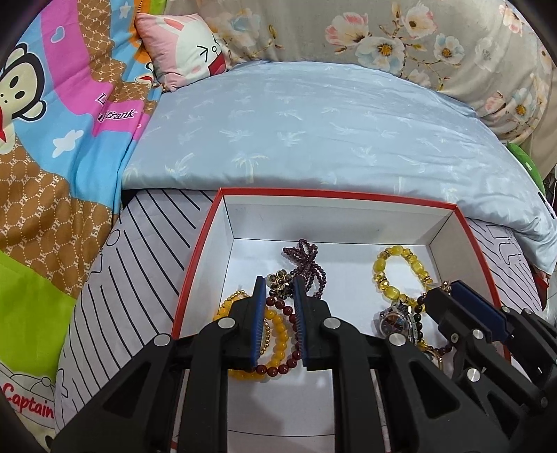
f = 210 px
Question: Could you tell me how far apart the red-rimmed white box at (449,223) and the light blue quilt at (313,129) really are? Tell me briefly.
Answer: 22.8 centimetres or so.

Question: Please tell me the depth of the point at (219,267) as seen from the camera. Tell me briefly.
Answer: Depth: 16.9 centimetres.

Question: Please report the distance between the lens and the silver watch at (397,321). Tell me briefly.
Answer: Its depth is about 13.8 centimetres.

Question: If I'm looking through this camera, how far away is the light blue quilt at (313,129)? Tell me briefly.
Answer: It's roughly 29.7 centimetres from the lens.

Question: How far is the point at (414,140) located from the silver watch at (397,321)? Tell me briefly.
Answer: It's about 32.2 centimetres.

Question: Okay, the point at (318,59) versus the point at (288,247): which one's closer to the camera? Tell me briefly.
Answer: The closer one is the point at (288,247).

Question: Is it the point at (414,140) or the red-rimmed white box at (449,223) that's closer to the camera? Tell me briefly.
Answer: It's the red-rimmed white box at (449,223).

